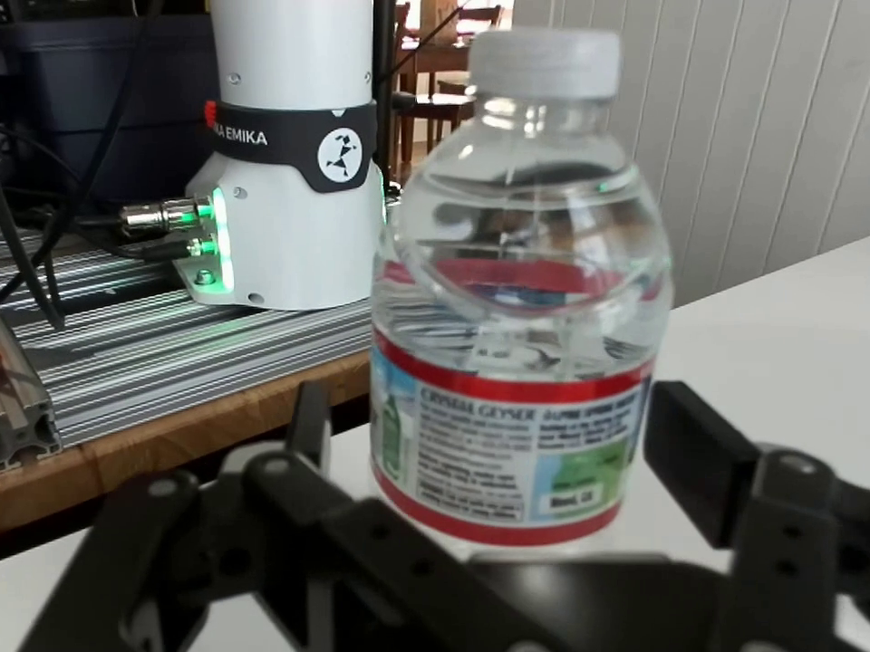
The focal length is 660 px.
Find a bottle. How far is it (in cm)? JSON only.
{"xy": [523, 291], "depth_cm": 12.7}
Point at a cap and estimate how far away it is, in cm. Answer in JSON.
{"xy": [531, 62], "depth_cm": 12.4}
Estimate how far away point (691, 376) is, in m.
0.39
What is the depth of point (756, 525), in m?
0.09
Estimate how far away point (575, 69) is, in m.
0.12
